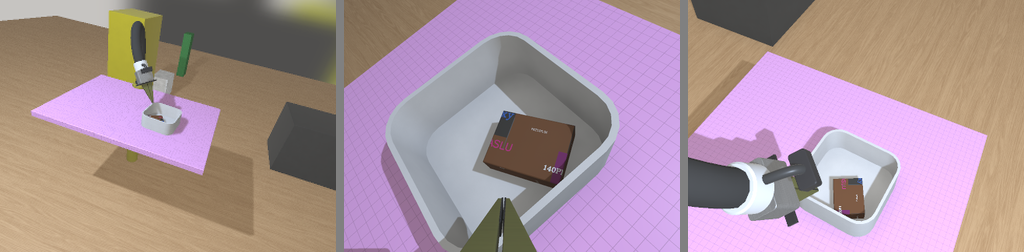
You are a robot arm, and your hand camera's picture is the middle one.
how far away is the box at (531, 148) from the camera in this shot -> 0.222 meters.
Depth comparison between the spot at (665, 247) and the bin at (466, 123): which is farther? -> The bin at (466, 123).
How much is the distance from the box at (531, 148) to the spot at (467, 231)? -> 0.099 meters.
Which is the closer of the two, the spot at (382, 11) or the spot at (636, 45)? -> The spot at (636, 45).
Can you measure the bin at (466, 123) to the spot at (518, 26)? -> 0.167 meters.
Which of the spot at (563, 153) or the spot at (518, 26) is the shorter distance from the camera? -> The spot at (563, 153).
